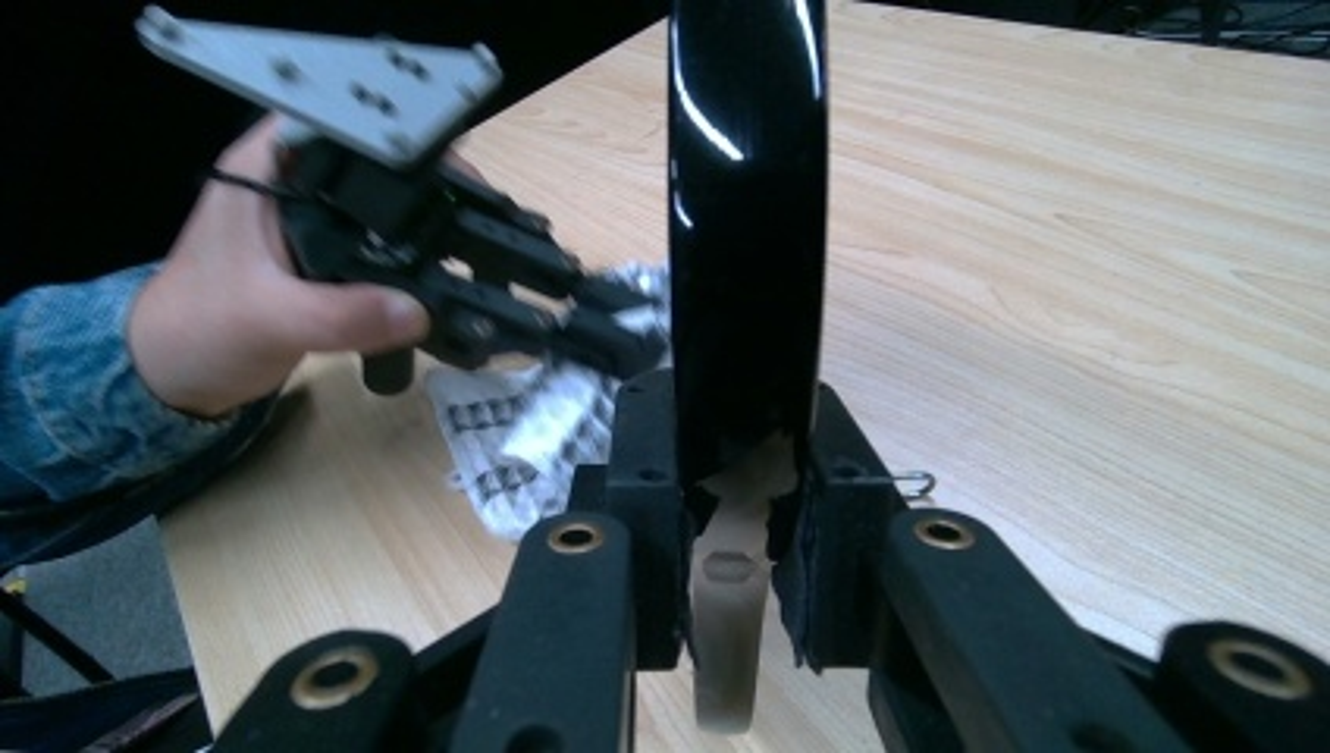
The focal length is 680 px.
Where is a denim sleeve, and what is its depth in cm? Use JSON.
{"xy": [95, 434], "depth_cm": 24.6}
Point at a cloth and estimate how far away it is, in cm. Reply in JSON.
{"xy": [525, 415], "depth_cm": 26.7}
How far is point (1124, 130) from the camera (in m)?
0.362
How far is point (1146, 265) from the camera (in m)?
0.295
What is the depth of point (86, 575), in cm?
123.5
